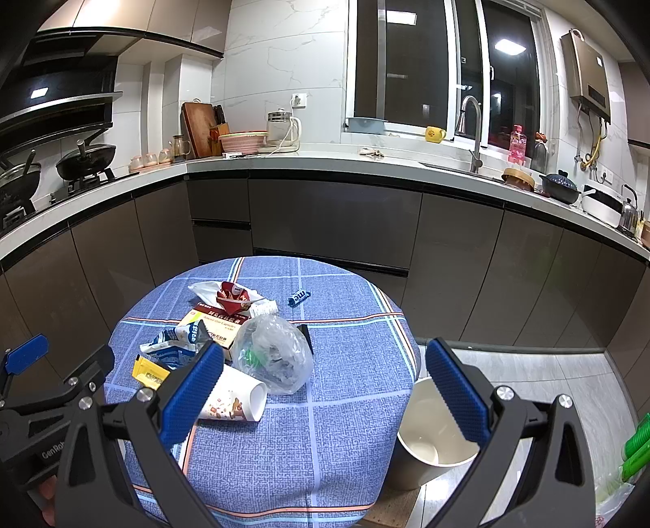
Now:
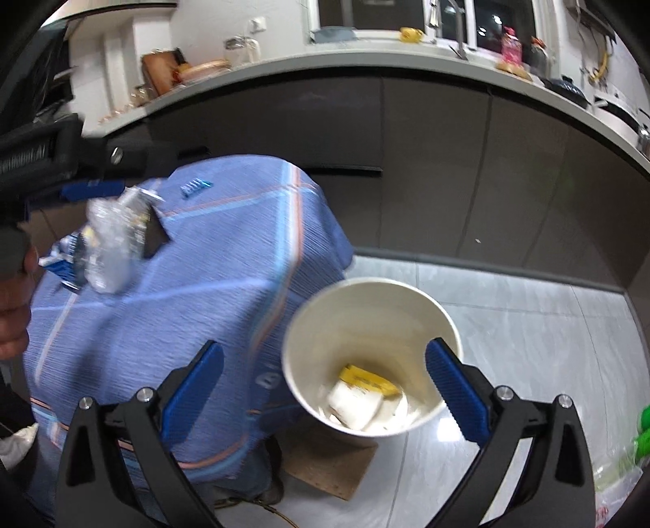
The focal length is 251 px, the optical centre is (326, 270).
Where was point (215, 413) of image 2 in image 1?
[387, 469]
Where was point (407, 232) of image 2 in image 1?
[421, 321]
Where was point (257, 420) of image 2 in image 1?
hidden
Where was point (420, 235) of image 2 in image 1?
[431, 323]
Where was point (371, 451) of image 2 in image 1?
[416, 491]
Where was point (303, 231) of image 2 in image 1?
[413, 354]
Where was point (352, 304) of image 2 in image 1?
[418, 391]
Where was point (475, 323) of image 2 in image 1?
hidden
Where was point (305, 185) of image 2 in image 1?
[398, 313]
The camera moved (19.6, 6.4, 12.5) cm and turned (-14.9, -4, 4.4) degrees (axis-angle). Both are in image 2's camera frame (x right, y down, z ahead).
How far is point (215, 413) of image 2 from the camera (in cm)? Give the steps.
In image 1: (387, 469)
Lens distortion: too large to triangulate
Estimated depth: about 15.6 cm
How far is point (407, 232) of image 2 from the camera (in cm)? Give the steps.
In image 1: (421, 321)
Lens distortion: too large to triangulate
Estimated depth: about 92.5 cm
